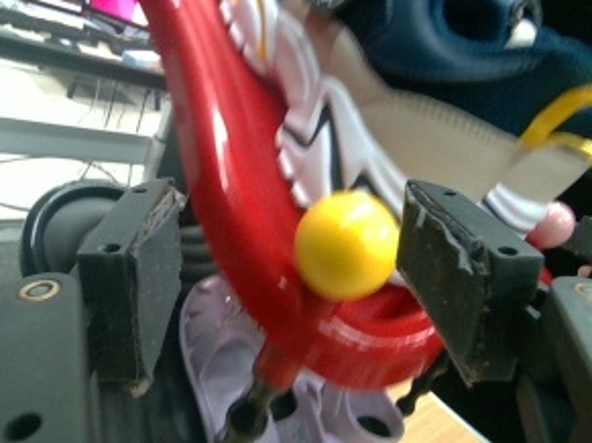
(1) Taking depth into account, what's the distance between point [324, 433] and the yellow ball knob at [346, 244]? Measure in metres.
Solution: 0.212 metres.
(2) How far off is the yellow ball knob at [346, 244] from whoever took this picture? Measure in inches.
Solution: 5.0 inches.
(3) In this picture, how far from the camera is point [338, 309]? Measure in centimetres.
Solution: 15.4 centimetres.
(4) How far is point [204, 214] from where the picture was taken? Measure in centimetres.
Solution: 15.5 centimetres.
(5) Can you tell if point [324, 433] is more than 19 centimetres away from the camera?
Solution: Yes.
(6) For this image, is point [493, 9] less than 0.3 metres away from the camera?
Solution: Yes.
